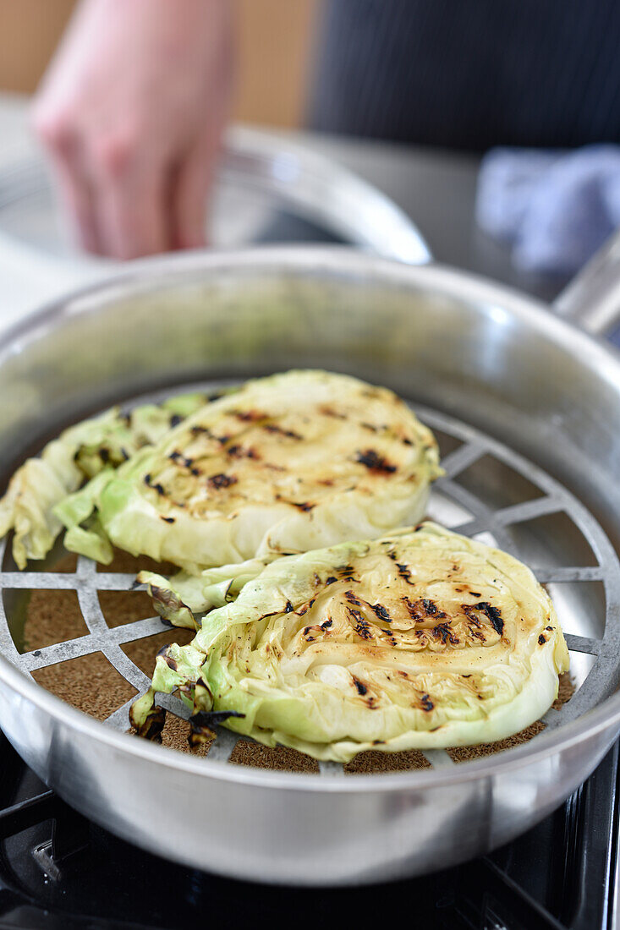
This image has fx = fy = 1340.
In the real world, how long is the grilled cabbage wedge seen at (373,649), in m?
0.160 m
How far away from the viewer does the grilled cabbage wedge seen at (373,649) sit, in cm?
52.3 cm
